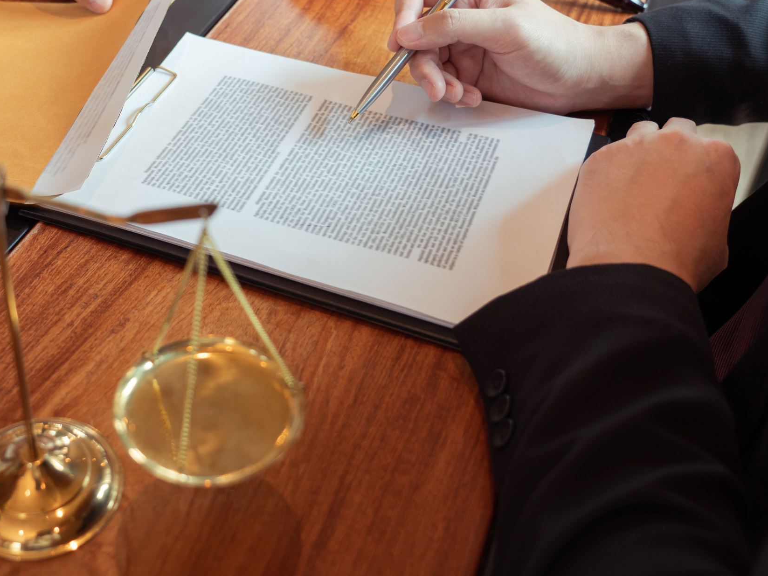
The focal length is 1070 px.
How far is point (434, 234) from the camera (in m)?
0.603
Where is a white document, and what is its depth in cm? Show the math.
Location: (347, 177)
Endpoints: (118, 128), (562, 217)
Size in pixels = sqrt((562 - 118)**2 + (217 - 128)**2) = 453 px
True size ~ 26.9 cm
Depth = focal length * true size / size in pixels = 1070 * 26.9 / 453 = 63.5 cm
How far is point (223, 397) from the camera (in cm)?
46.1
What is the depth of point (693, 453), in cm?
47.7
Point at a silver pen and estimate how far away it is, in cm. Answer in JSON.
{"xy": [407, 52], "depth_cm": 70.6}
